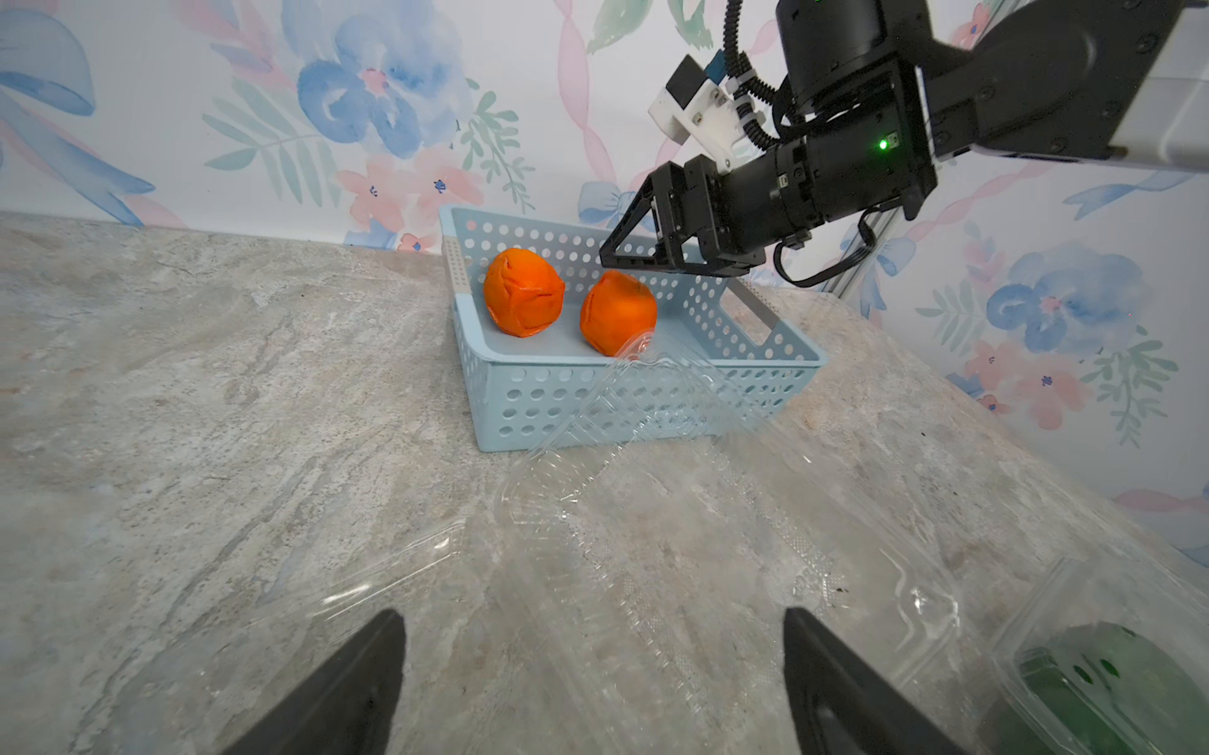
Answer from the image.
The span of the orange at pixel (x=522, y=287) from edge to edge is 68 mm.
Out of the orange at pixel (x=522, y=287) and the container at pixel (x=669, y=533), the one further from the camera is the orange.
